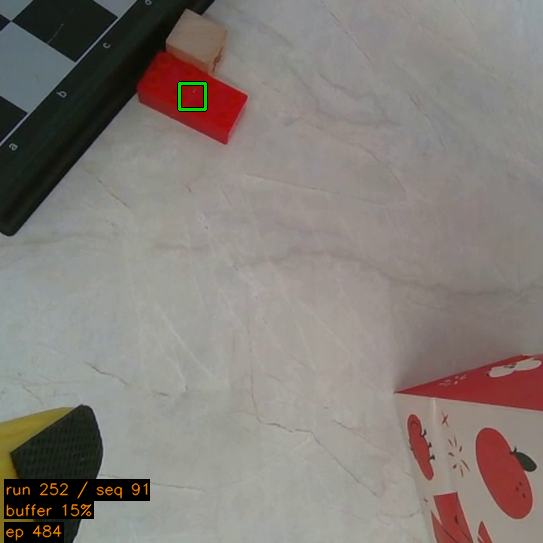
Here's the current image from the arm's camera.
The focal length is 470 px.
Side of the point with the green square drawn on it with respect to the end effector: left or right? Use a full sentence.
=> The point with the green square drawn on it is positioned to the gripper's left.
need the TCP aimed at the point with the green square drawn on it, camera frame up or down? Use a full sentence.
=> In the camera picture, the vertical way to aim at the point with the green square drawn on it is up.
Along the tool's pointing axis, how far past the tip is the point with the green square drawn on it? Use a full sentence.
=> Along where the gripper points, the separation between its tips and the point with the green square drawn on it is 9.9 inches.
